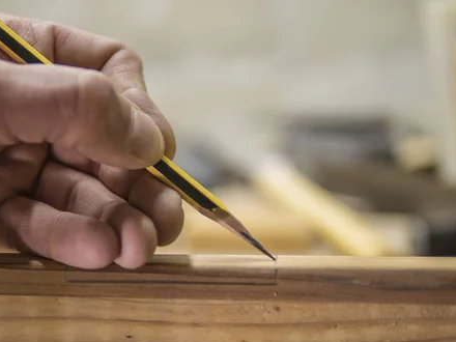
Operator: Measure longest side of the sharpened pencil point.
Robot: 1.3 centimetres
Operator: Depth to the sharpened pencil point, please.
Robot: 29.7 centimetres
